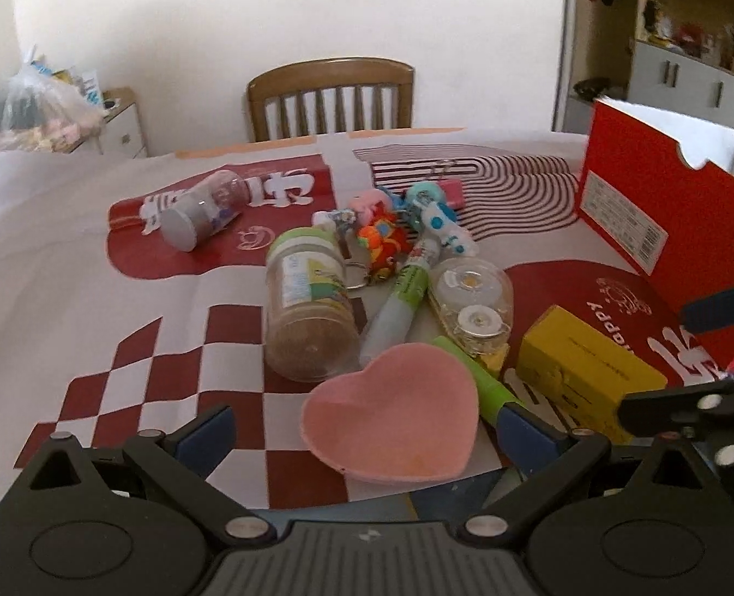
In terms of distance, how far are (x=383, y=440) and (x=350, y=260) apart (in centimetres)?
14.9

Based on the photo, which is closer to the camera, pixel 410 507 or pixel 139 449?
pixel 139 449

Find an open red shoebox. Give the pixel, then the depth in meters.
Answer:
(661, 203), 0.225 meters

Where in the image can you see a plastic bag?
(29, 104)

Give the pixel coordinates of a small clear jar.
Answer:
[203,208]

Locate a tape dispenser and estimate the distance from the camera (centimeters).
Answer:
(473,295), 22.5 centimeters

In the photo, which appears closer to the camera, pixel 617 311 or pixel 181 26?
pixel 617 311

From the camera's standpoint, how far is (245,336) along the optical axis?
8.42 inches

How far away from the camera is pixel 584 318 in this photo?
0.219 meters

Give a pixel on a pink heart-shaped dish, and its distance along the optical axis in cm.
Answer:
(391, 418), 15.6 cm

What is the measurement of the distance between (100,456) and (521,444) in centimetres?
11.8

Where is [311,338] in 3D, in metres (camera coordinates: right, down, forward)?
(-0.025, 0.018, 0.178)

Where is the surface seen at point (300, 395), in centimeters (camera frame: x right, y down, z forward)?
(-3.1, 4.5, 18.6)

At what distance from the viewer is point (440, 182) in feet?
1.007

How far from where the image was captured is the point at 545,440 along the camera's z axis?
0.100 m

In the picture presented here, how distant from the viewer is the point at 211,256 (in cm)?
27.7

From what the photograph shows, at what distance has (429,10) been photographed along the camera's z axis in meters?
0.901

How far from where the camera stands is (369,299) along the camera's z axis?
24.5 cm

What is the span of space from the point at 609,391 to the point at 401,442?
92 mm

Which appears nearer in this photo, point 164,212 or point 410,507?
point 410,507

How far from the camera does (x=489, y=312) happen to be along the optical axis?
21.4 cm

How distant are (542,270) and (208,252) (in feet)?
0.769

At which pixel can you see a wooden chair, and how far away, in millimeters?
(331, 74), 949 millimeters
